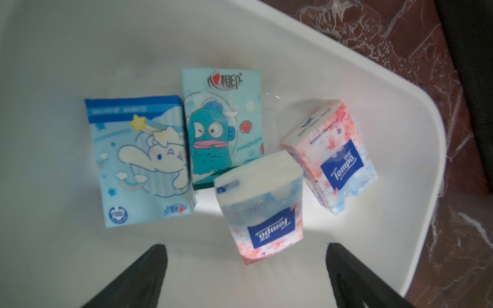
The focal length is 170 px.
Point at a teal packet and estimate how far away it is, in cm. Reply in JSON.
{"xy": [221, 122], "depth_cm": 11.0}
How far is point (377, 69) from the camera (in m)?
0.099
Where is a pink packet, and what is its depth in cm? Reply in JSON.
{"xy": [261, 208], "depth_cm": 10.1}
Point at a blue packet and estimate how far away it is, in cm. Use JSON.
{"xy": [139, 160], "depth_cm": 10.1}
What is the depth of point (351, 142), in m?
0.137
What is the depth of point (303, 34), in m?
0.086
